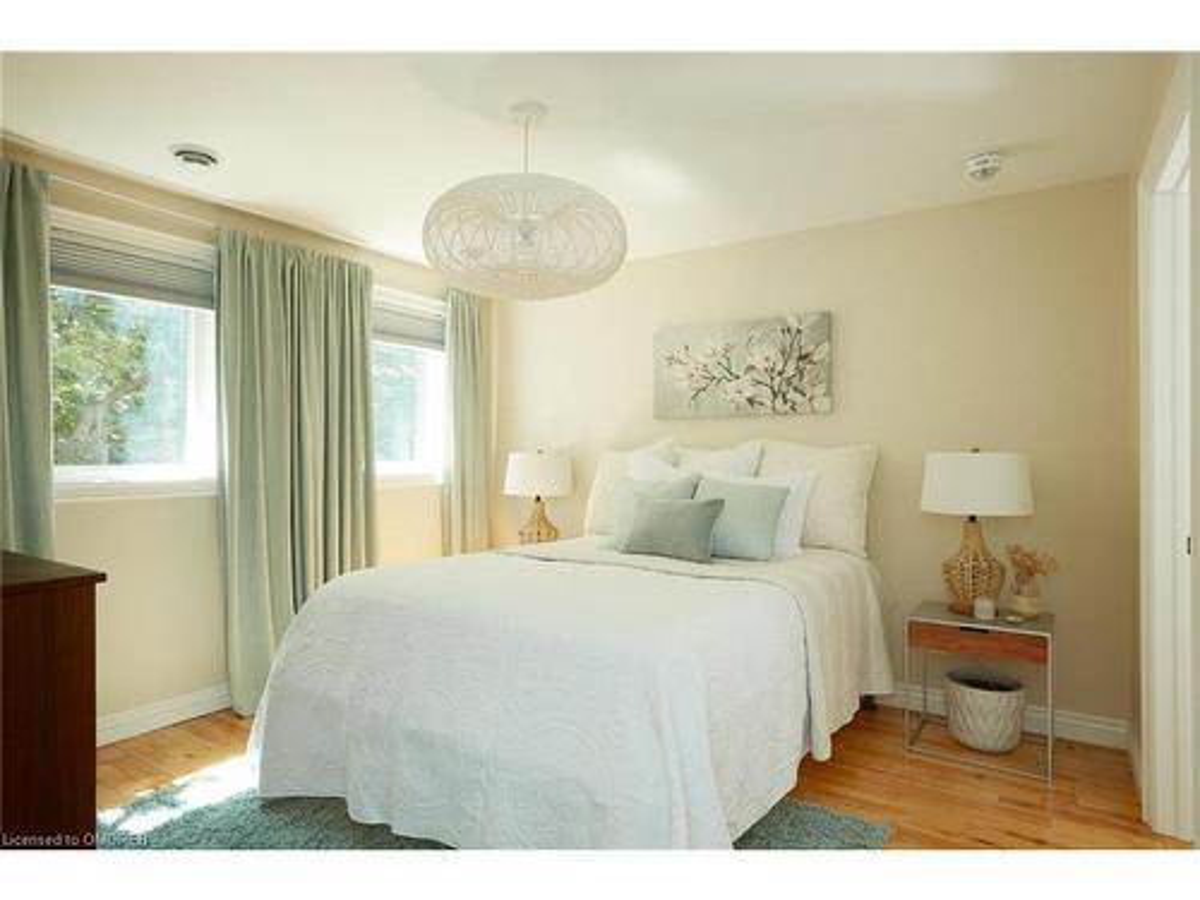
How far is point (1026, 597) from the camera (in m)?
2.96
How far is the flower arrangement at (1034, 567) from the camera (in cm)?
300.5
